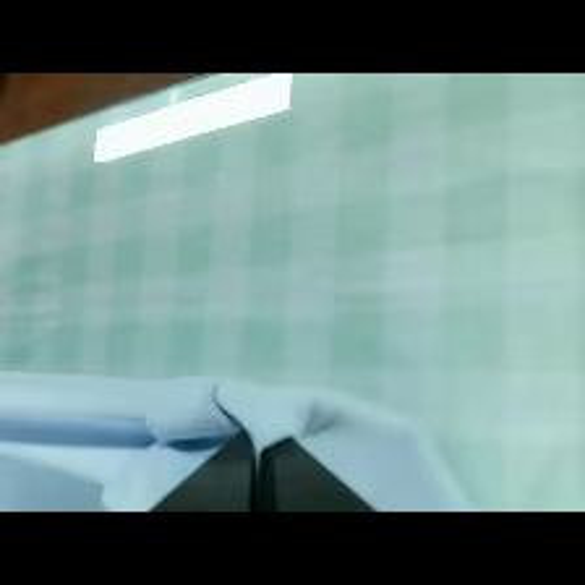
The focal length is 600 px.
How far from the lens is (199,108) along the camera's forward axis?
53.4cm

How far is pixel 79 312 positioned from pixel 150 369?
11.5cm

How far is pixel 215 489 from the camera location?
14.2 cm

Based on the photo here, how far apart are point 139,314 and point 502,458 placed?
1.071 ft

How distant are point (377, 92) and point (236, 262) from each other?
166 millimetres

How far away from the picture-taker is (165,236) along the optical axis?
1.763 feet

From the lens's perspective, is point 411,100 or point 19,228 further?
point 19,228

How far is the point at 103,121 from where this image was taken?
0.607 meters

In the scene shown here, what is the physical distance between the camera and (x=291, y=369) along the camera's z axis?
0.445m

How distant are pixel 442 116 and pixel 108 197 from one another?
0.327 m

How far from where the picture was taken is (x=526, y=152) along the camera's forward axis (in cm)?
37.4

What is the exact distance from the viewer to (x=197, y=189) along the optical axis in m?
0.523

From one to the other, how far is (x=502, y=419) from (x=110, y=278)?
37.0 centimetres

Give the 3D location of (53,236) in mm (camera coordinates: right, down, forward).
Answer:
(-211, -93, 629)

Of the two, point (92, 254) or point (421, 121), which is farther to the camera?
point (92, 254)

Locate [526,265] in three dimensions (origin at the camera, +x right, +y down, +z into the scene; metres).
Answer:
(0.165, -0.036, 0.364)

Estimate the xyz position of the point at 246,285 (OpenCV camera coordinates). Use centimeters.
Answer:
(-0.6, -3.1, 48.0)

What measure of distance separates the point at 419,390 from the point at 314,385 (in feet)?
0.251

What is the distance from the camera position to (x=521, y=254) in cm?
36.6

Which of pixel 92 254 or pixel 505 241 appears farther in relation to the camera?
pixel 92 254

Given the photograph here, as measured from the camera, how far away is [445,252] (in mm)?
393
